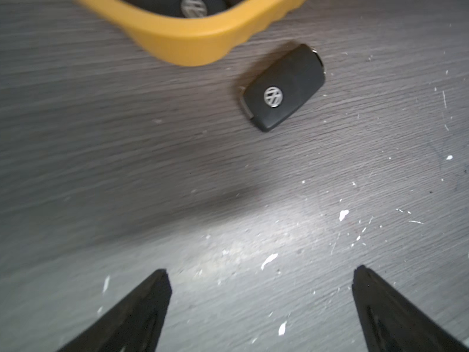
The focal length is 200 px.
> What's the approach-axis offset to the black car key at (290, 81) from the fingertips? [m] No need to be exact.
0.08
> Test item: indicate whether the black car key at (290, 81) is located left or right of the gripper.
right
